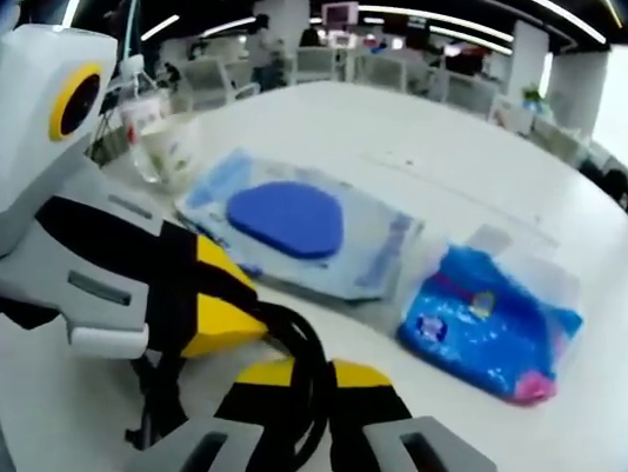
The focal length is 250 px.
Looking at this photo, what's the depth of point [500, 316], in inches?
5.0 inches
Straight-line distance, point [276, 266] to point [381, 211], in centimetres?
10.1 centimetres
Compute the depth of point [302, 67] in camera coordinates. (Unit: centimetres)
222.8 centimetres
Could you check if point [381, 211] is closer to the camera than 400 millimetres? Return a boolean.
true
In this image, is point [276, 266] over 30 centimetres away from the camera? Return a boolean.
false
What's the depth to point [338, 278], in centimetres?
15.8 centimetres
